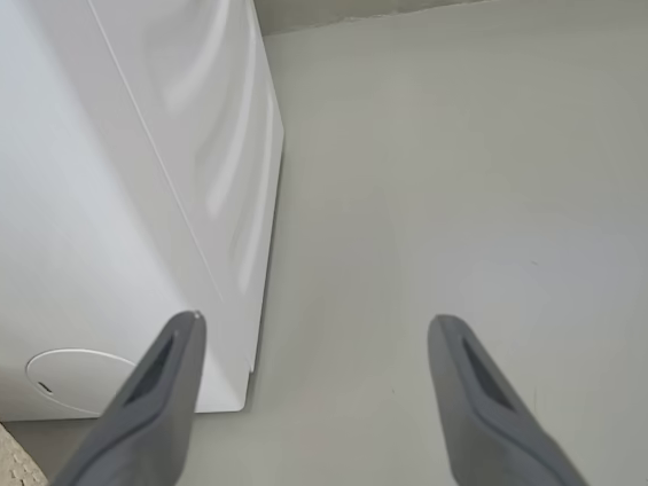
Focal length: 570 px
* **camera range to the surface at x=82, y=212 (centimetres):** 29.3
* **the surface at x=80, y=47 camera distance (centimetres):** 25.2
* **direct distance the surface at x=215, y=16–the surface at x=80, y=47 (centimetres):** 22.2
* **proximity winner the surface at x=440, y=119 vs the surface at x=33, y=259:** surface at x=33, y=259
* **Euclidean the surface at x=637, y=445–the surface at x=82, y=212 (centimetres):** 39.6
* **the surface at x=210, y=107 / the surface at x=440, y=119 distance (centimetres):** 37.3
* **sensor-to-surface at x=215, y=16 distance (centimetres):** 45.1
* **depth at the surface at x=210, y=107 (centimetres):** 42.2
